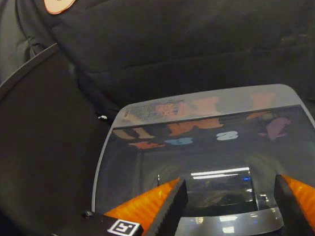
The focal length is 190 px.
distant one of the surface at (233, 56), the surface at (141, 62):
The surface at (141, 62)
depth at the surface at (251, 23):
57 cm
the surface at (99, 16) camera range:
70 cm
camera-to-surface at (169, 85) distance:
90 cm
